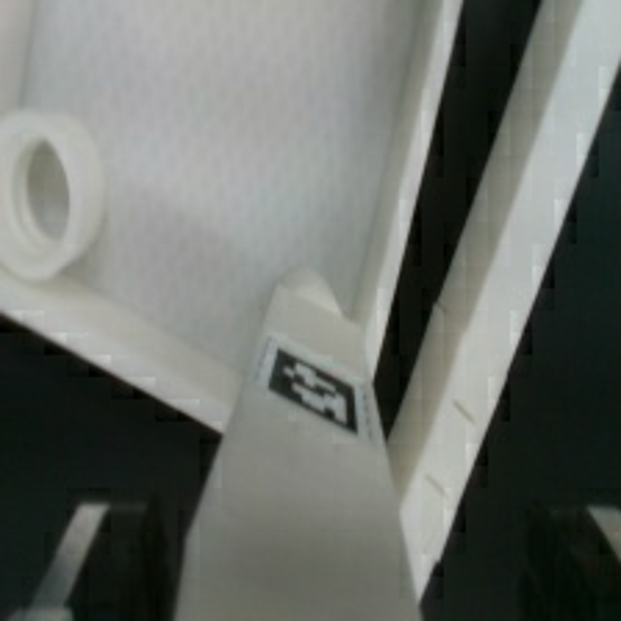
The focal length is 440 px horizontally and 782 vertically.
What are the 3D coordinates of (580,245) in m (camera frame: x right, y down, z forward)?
(0.123, -0.016, 0.203)

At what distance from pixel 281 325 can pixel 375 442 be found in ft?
0.128

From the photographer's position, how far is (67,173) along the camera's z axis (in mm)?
153

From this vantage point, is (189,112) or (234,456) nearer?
(234,456)

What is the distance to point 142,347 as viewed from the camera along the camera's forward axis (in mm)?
168

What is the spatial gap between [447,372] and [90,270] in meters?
0.147

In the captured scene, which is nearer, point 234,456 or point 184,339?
point 234,456

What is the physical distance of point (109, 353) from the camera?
0.159 meters

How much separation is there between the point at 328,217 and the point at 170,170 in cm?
6.6

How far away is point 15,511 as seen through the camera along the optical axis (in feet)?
0.624

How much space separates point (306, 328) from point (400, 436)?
82 mm

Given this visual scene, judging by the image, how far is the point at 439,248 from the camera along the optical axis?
0.196 m

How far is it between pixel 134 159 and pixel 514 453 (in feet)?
0.615

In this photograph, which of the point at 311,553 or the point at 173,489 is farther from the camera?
the point at 173,489

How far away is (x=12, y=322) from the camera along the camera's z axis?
18.1 cm

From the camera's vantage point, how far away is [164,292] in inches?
7.24

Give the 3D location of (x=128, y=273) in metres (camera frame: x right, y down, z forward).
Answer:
(-0.077, -0.008, 0.181)

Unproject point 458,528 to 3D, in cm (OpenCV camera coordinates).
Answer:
(7.0, 6.1, 21.4)

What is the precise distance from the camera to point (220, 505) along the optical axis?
0.206ft

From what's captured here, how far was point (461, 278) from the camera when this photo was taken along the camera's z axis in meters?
0.186

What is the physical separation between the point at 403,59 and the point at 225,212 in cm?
8.2

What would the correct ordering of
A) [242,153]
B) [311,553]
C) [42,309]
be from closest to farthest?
[311,553]
[42,309]
[242,153]

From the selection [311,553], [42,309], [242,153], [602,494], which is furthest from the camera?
[602,494]
